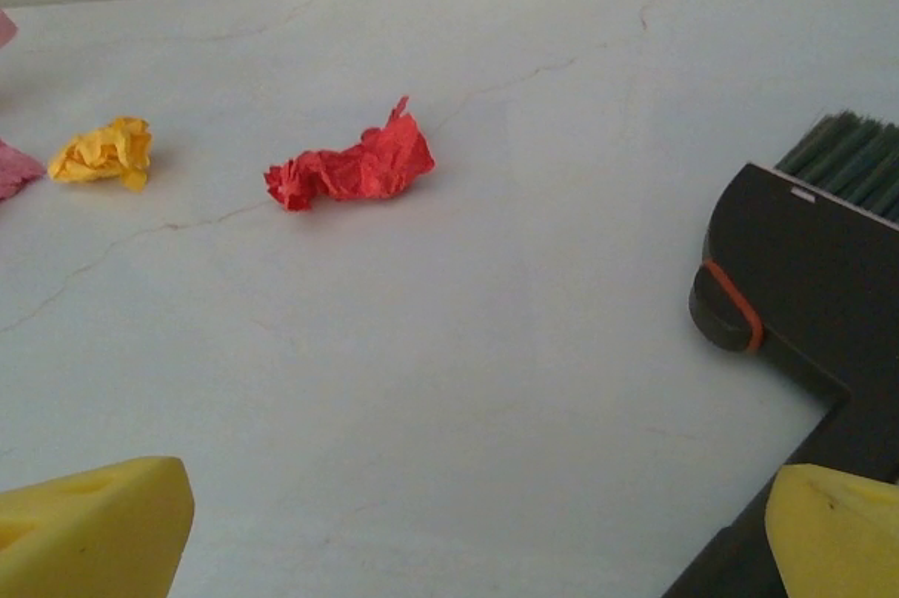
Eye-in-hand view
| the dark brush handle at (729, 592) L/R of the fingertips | right |
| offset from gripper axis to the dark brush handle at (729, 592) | 5.3 centimeters to the right, 4.0 centimeters down |
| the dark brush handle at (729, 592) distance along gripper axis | 1.0 centimeters |
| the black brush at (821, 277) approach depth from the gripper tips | 8.4 centimeters |
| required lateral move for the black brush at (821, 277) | right |
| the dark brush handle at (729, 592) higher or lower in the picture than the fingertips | lower |
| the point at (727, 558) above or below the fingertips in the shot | below |
